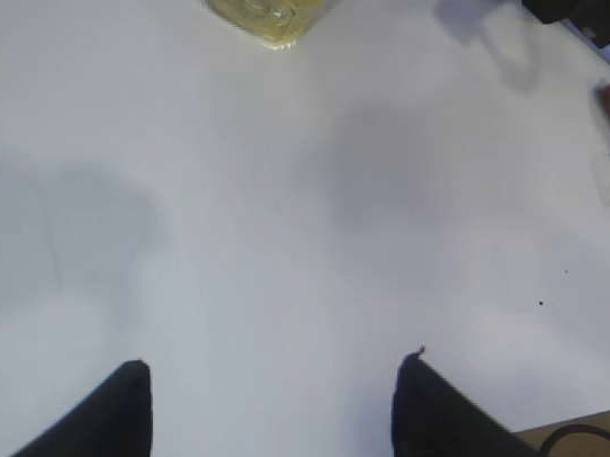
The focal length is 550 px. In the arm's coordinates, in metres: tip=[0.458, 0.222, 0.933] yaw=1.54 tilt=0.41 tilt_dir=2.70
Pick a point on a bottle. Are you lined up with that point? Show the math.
Bottle: pixel (279, 21)
Going straight down, the gripper lands at: (212, 313)
Error right in the picture ≈ 0.033 m
Error up in the picture ≈ 0.151 m
Picture right, in the arm's axes = (cos(yaw), sin(yaw)) = (cos(1.54), sin(1.54)) = (0.031, 1.000)
Picture up, in the arm's axes = (-sin(yaw), cos(yaw)) = (-1.000, 0.031)
Move = error right × picture right + error up × picture up = 0.033 × (0.031, 1.000) + 0.151 × (-1.000, 0.031) = (-0.150, 0.038) m
New position = tip + move = (0.458, 0.222) + (-0.150, 0.038) = (0.308, 0.260) m
Length of the move = √((-0.150)² + 0.038²) = 0.155 m
Lined up (within 0.02 m)? 0.155 ≥ 0.02, so no
